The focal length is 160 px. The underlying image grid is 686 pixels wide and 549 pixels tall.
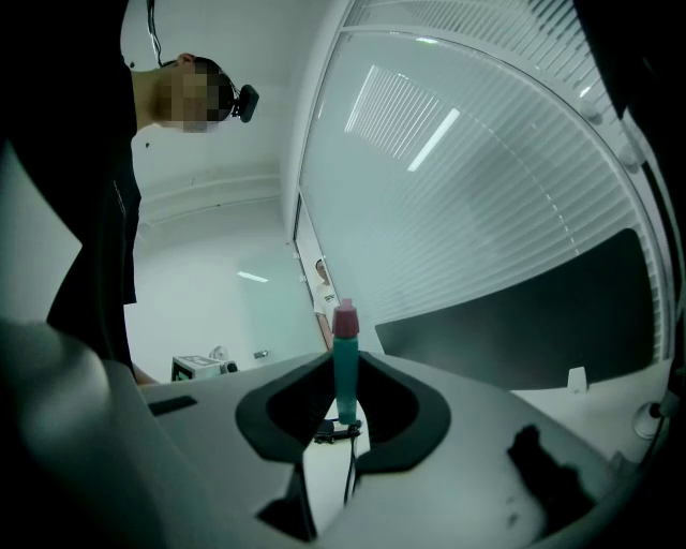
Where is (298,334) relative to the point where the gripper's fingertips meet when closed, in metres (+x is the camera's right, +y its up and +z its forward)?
(-0.514, -0.630, 1.628)

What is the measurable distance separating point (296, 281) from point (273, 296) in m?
0.331

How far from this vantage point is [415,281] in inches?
20.02

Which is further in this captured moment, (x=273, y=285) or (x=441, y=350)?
(x=273, y=285)

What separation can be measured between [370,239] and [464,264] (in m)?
0.389

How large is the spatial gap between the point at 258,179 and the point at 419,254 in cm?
243.5

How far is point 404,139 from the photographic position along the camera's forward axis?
39.6 cm

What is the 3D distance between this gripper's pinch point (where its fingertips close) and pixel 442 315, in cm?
38.7

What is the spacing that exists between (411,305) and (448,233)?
27.8cm

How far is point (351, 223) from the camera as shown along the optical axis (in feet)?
2.527

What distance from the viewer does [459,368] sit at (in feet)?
1.149

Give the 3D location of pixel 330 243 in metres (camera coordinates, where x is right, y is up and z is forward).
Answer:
(-0.089, 0.191, 1.025)

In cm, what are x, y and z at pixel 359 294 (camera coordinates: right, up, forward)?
(7.9, -10.8, 83.9)

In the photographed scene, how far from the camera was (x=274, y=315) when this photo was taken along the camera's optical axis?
1742 mm

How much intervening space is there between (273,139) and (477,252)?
234.5 centimetres

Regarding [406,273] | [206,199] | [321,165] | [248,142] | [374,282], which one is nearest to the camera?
[406,273]

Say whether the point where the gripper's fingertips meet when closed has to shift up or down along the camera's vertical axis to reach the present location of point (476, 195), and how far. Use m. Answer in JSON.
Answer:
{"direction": "up", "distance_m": 0.230}

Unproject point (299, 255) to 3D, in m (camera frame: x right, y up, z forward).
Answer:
(-0.590, 0.237, 2.076)

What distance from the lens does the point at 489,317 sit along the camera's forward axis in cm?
27.1

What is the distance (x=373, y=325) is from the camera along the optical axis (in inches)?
30.88

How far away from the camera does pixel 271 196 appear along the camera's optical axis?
2.316m

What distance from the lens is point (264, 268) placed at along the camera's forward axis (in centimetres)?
191.9

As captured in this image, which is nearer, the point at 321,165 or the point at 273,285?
the point at 321,165

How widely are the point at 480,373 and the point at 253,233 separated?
8.309ft

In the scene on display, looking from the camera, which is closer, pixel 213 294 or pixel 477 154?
pixel 477 154

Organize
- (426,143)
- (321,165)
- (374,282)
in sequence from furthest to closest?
(321,165), (374,282), (426,143)

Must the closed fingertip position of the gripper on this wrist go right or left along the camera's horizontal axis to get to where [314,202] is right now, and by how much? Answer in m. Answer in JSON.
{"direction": "left", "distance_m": 0.212}
